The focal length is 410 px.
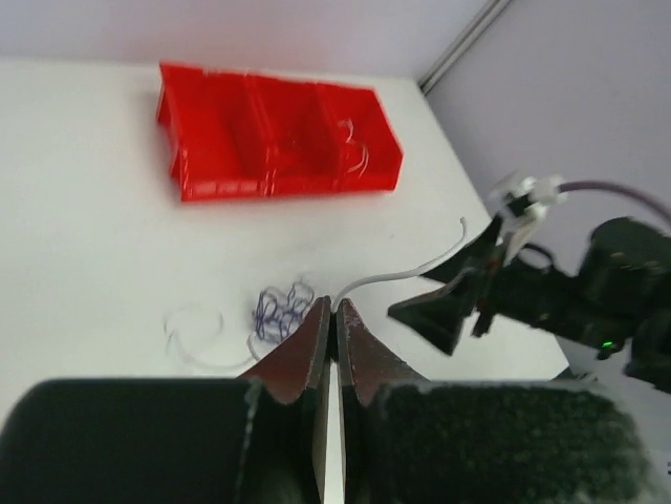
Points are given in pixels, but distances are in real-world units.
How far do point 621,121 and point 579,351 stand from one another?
0.444m

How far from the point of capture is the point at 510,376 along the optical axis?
0.708 metres

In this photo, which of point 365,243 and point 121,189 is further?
point 365,243

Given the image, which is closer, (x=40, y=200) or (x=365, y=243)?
(x=40, y=200)

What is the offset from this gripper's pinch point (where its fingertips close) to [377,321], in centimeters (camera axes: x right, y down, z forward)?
(6.1, 7.7, 46.9)

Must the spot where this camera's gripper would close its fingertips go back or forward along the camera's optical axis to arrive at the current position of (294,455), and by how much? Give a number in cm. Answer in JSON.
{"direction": "back", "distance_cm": 9.6}

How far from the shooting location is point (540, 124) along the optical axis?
0.797 m

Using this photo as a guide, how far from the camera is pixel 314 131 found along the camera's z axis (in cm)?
65.5

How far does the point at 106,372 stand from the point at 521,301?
41.9cm

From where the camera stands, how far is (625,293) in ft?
1.038

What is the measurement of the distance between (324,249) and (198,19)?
14.60 inches

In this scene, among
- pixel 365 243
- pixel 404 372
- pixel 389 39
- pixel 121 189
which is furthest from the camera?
pixel 389 39

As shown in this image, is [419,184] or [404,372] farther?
[419,184]

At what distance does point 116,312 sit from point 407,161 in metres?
0.576

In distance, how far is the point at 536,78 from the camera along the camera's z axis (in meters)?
0.785

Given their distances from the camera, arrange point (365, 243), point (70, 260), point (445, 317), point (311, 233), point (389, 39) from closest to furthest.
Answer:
1. point (445, 317)
2. point (70, 260)
3. point (311, 233)
4. point (365, 243)
5. point (389, 39)

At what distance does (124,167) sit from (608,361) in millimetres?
904

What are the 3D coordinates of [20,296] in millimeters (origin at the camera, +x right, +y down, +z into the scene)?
(-323, 38, 413)

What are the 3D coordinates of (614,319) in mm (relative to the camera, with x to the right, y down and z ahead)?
(232, 51, 342)

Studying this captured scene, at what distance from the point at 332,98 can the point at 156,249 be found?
0.374m

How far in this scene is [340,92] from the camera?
2.224 ft

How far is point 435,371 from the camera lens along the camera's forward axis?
0.633m

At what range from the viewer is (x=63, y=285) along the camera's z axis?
1.429 ft

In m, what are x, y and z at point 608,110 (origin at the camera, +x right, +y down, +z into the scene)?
(0.469, -0.256, 0.705)

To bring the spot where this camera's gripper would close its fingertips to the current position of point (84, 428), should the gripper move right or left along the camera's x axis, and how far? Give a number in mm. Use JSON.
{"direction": "left", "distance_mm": 18}

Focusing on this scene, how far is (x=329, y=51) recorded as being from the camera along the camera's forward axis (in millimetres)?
751

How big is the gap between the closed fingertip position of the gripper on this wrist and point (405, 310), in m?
0.278
